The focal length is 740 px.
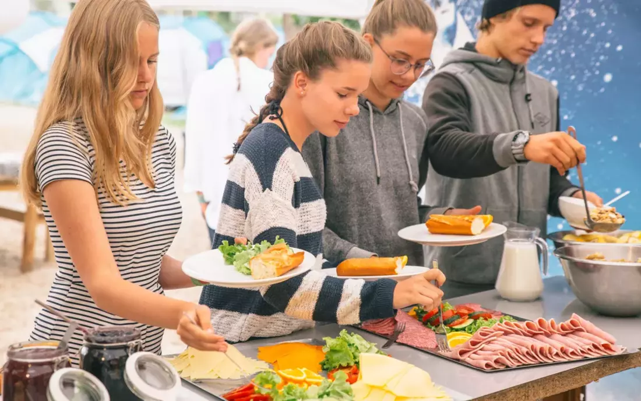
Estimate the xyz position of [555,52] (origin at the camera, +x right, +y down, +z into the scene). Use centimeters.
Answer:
(130, -82, 408)

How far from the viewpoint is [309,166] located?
2.34 meters

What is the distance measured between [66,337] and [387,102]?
62.6 inches

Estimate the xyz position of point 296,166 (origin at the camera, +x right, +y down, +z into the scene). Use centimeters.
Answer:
(-6, -9, 197)

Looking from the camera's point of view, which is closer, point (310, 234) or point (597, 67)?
point (310, 234)

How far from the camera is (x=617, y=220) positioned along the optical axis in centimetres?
263

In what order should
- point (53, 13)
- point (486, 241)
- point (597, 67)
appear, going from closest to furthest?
point (486, 241) < point (597, 67) < point (53, 13)

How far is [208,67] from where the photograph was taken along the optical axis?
5.31 m

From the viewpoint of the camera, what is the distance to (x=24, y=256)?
675 centimetres

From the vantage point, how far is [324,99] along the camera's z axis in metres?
2.00

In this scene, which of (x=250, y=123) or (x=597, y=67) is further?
(x=597, y=67)

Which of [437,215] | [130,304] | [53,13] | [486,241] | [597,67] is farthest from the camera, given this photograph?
[53,13]

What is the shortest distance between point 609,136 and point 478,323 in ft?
7.11

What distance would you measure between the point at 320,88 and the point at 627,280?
1.13 m

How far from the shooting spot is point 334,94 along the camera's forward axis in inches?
78.5

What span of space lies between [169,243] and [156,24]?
22.4 inches

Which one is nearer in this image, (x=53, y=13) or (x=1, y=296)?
(x=53, y=13)

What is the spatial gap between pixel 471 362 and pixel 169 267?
839 millimetres

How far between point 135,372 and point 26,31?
14.4 ft

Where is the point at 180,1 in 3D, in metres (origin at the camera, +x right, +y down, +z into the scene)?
(-0.80, -1.15, 4.24)

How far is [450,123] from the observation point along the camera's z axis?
2.75m

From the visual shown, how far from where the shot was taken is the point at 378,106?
2570 mm

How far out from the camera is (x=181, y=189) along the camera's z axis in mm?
7488
